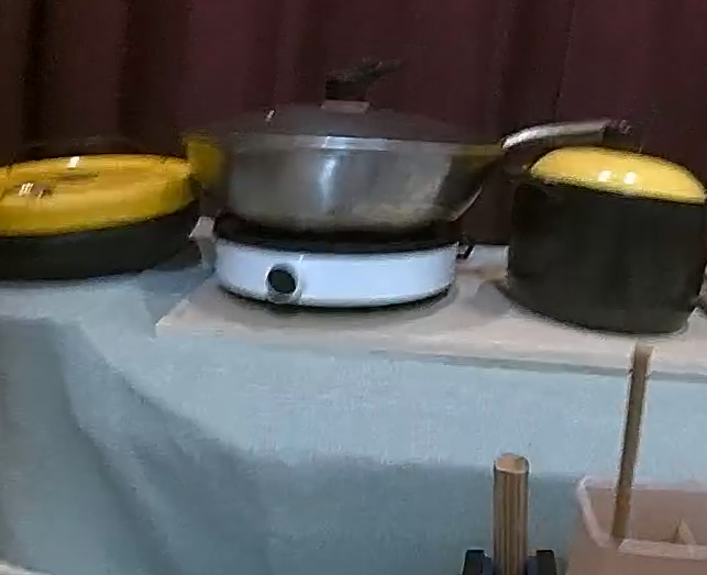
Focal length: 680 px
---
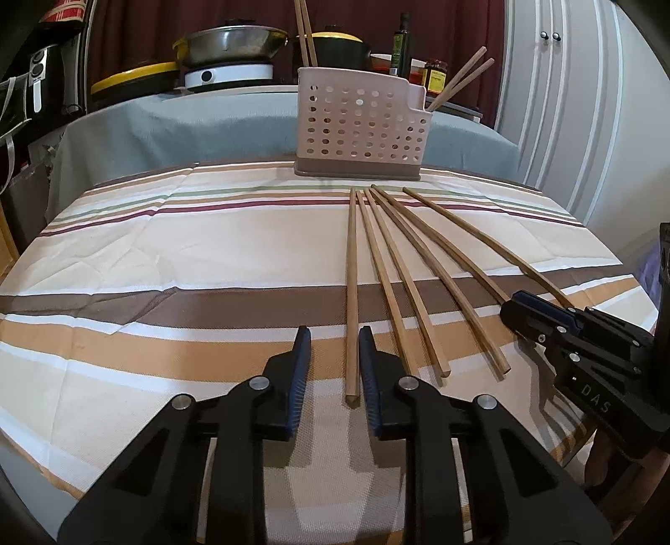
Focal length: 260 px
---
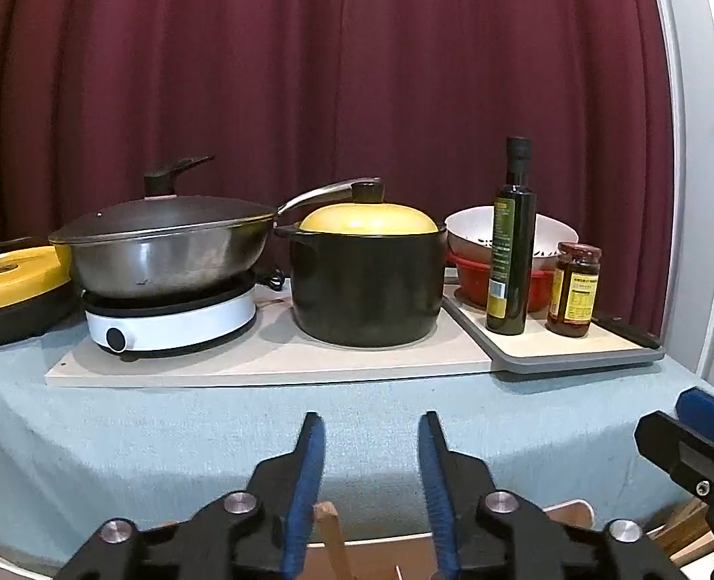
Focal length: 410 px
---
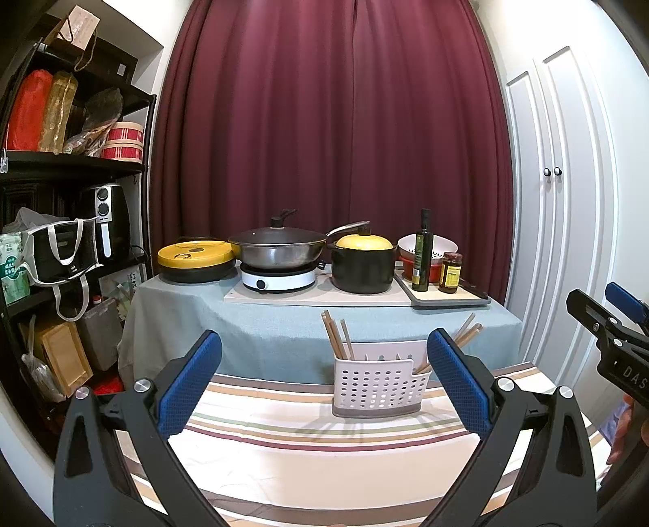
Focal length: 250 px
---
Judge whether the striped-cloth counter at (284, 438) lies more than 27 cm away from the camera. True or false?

True.

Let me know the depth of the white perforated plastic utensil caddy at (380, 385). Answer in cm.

Roughly 40.6 cm.

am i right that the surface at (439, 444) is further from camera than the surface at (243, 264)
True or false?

False.

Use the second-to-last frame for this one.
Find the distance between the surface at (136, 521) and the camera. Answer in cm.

Roughly 35.1 cm.

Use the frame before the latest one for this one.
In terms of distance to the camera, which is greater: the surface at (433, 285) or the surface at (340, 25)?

The surface at (340, 25).

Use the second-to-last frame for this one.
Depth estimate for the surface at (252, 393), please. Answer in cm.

Roughly 43.3 cm.

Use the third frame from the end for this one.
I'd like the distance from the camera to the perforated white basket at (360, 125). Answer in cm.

Roughly 28.9 cm.

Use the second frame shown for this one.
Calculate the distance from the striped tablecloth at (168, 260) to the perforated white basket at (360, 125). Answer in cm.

Roughly 26.5 cm.

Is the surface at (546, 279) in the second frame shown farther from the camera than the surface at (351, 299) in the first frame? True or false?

False.

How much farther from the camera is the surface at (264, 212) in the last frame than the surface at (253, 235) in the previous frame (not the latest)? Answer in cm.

62.2 cm.

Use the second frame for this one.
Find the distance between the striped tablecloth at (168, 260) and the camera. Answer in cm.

Roughly 16.9 cm.

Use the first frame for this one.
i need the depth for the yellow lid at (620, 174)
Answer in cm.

Roughly 60.1 cm.

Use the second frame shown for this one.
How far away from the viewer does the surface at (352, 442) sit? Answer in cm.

Roughly 9.1 cm.

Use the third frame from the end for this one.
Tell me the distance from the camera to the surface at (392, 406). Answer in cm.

Roughly 7.2 cm.

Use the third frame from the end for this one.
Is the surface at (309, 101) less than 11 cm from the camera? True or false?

False.

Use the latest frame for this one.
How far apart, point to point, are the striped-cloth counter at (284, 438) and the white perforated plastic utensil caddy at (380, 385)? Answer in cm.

Roughly 20.2 cm.

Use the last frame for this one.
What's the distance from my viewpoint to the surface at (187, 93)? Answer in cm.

Roughly 90.4 cm.

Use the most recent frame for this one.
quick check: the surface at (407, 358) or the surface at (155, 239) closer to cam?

The surface at (407, 358).

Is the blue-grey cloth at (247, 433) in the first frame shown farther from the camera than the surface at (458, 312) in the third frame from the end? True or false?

True.

